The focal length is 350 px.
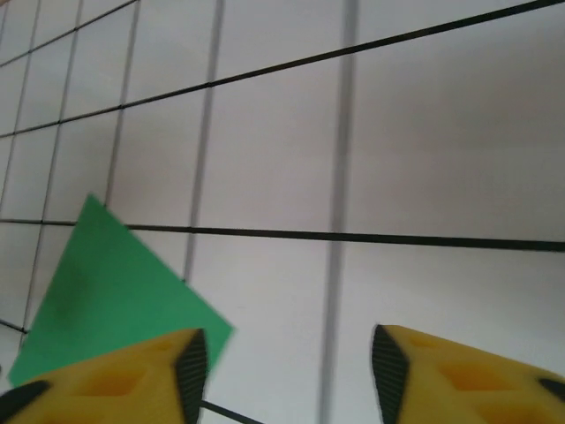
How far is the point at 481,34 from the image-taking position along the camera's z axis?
152 millimetres

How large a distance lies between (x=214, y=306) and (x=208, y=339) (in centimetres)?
2.0

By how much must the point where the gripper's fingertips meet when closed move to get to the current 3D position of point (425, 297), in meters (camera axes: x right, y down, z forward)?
(0.059, 0.000, 0.055)

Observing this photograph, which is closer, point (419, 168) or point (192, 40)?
point (419, 168)

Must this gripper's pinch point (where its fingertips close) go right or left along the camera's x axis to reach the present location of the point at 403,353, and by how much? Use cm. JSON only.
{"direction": "right", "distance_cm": 2.3}

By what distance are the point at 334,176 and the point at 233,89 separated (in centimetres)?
9.6

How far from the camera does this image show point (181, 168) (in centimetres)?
23.8

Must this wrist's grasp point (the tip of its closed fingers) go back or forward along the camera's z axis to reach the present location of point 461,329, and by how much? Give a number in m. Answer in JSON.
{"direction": "forward", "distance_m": 0.046}

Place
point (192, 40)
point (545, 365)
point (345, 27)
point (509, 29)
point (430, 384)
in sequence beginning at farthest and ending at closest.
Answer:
point (192, 40) > point (345, 27) > point (509, 29) > point (545, 365) > point (430, 384)

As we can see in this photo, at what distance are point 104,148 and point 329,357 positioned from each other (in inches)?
9.75

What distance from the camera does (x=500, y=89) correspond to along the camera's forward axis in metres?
0.144

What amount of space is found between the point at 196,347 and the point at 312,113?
142mm

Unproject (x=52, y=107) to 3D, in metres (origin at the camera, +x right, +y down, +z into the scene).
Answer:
(-0.236, -0.111, 0.355)

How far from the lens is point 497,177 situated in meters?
0.140

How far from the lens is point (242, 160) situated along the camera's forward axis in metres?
0.212

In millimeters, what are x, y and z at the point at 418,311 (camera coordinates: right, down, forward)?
(58, 41, 148)

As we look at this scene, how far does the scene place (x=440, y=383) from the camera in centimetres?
6.2

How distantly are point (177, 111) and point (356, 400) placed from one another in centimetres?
21.4

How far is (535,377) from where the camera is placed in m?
0.063

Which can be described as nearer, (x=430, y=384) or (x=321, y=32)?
(x=430, y=384)

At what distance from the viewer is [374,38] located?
17.8 cm

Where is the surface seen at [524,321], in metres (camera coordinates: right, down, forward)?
(0.091, 0.039, 0.129)

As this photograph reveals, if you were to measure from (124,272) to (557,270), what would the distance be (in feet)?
0.825

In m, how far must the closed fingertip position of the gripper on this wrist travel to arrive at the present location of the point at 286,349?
0.091

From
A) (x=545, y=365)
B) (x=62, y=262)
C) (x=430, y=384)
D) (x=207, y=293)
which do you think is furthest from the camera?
(x=62, y=262)

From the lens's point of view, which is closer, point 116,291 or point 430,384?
point 430,384

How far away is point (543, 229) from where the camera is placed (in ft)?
0.426
